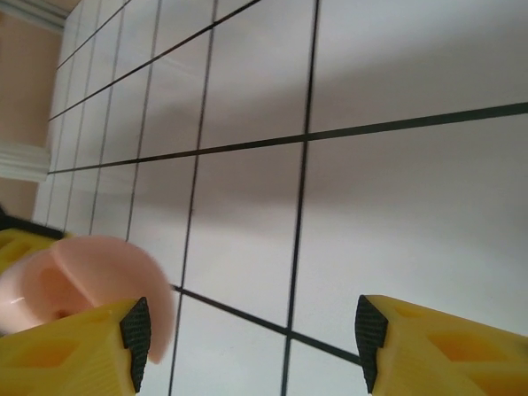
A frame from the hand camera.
<question>Are my fingertips within 0.03 metres of the case at x=76, y=281? True or false?</question>
<answer>False</answer>
